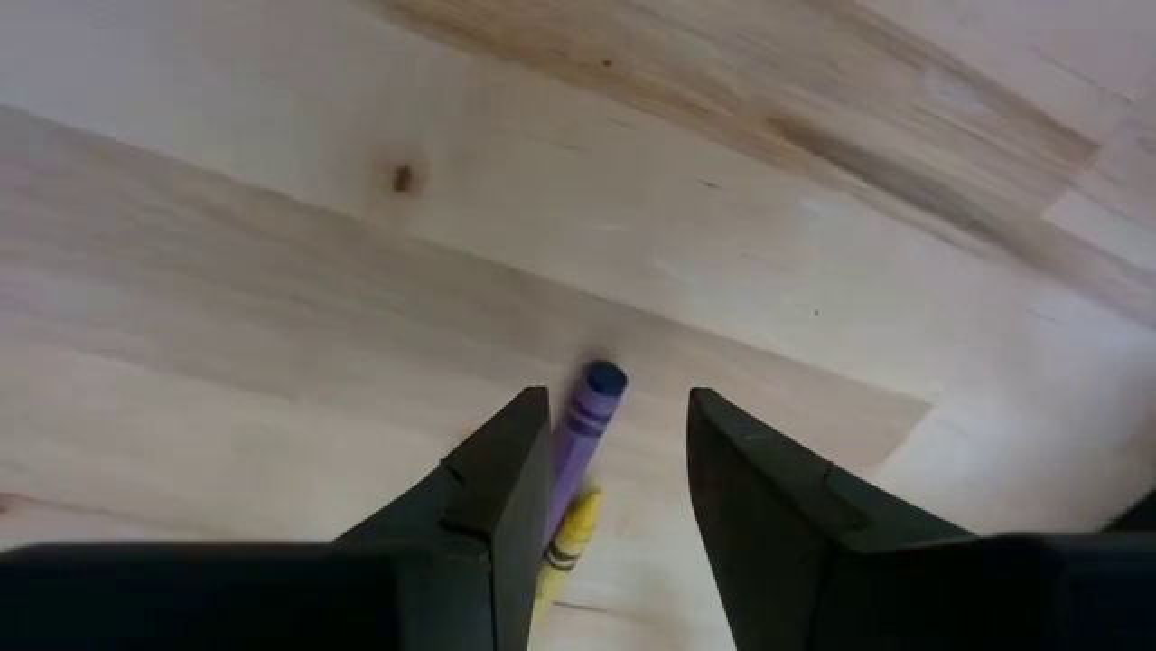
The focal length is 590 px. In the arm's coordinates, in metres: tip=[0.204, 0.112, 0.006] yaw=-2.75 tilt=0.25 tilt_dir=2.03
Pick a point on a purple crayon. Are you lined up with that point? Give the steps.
Purple crayon: pixel (587, 415)
Where the gripper would land: (626, 376)
Gap right in the picture ≈ -0.008 m
Gap up in the picture ≈ -0.008 m
Picture right, in the arm's axes = (cos(yaw), sin(yaw)) = (cos(-2.75), sin(-2.75)) = (-0.924, -0.382)
Picture up, in the arm's axes = (-sin(yaw), cos(yaw)) = (0.382, -0.924)
Move = gap right · picture right + gap up · picture up = -0.008 · (-0.924, -0.382) + (-0.008) · (0.382, -0.924) = (0.004, 0.010) m
New position = tip + move = (0.204, 0.112) + (0.004, 0.010) = (0.208, 0.122) m
Distance to move = √(0.004² + 0.010²) = 0.011 m
Lined up (within 0.02 m)? 0.011 < 0.02, so yes
